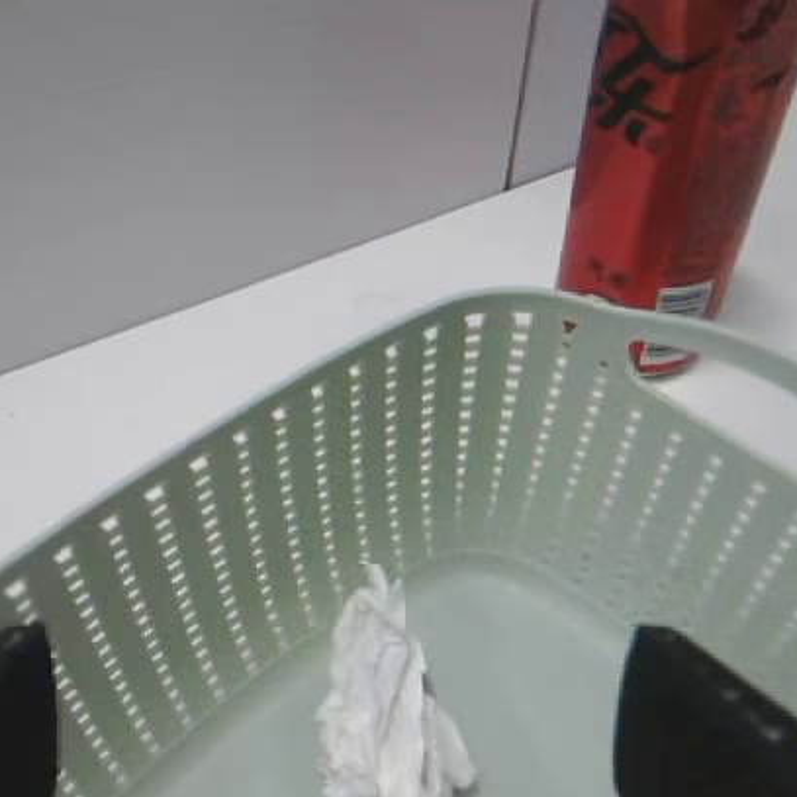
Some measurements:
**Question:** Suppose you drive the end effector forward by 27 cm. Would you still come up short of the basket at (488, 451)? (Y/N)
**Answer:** N

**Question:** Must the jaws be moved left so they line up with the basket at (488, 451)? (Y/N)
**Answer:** N

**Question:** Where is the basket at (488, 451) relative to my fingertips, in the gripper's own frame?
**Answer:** right: 4.7 cm; down: 2.8 cm; forward: 16.0 cm

